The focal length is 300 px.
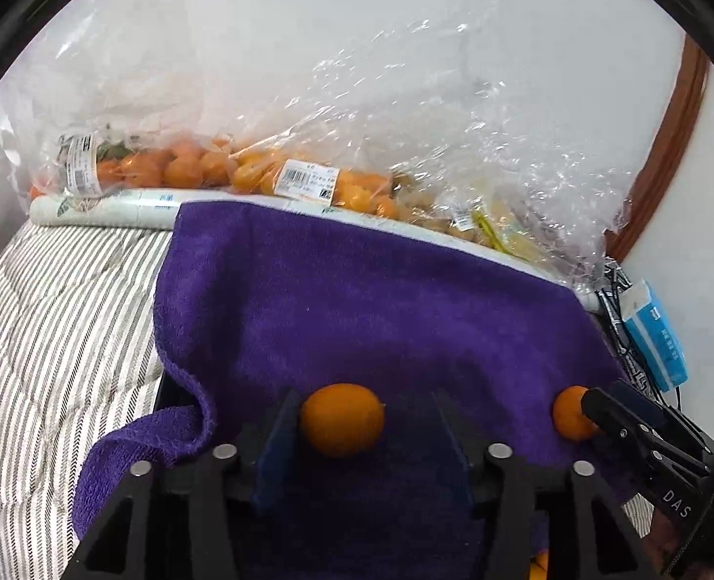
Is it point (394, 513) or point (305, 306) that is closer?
point (394, 513)

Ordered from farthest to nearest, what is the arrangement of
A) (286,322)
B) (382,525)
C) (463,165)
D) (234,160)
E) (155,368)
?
(463,165) > (234,160) > (286,322) > (155,368) > (382,525)

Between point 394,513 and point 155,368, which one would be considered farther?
point 155,368

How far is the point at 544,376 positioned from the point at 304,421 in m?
0.192

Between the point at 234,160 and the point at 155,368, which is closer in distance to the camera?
the point at 155,368

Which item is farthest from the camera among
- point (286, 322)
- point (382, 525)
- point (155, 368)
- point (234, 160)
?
point (234, 160)

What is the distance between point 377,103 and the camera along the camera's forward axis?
25.8 centimetres

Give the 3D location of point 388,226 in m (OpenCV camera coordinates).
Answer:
(0.024, -0.049, 0.225)

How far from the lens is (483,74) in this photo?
27.8cm

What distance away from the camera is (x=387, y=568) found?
0.085 meters

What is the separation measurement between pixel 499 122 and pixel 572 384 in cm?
29.6

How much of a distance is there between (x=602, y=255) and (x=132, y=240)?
454 millimetres

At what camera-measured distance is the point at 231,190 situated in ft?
0.846

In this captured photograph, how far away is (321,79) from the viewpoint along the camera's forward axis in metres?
0.235

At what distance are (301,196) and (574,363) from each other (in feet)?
0.962

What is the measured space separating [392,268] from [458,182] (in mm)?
141

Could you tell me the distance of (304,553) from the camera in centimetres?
8.4

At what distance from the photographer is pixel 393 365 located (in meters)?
0.169

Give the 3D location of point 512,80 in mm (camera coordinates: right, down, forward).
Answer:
(199, -283, 282)

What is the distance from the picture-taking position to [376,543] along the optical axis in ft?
0.306

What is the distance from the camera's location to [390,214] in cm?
27.4

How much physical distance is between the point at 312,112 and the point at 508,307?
260 mm

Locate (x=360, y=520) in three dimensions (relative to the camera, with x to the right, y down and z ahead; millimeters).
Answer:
(1, 98, 100)
